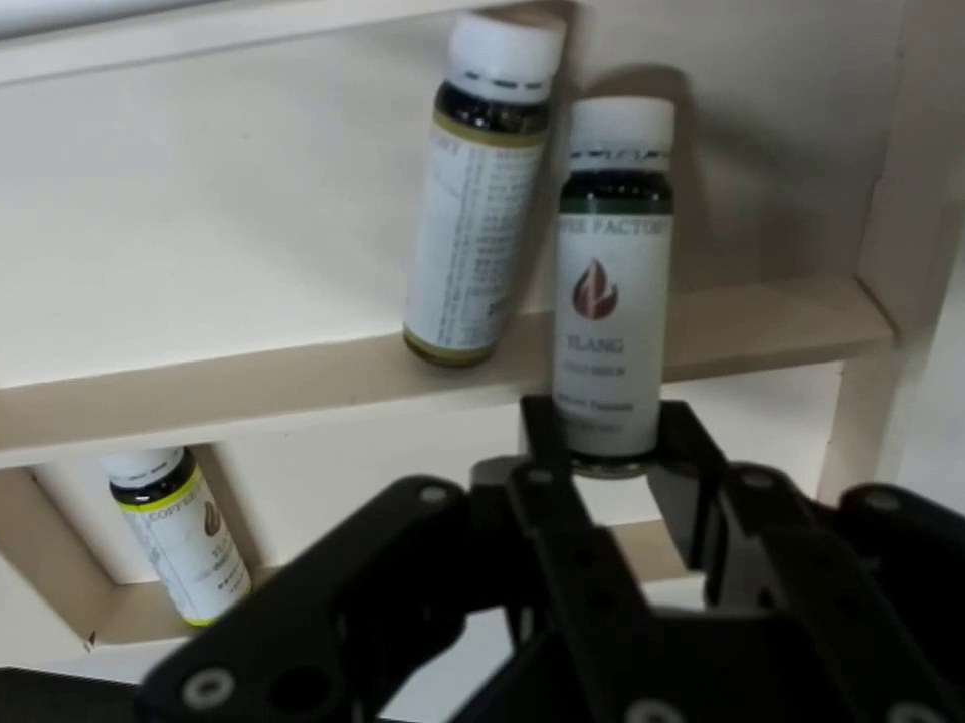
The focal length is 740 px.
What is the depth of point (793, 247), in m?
0.184
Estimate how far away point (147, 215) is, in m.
0.174
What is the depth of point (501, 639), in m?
0.298
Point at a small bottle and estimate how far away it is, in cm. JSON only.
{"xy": [505, 43], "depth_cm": 13.2}
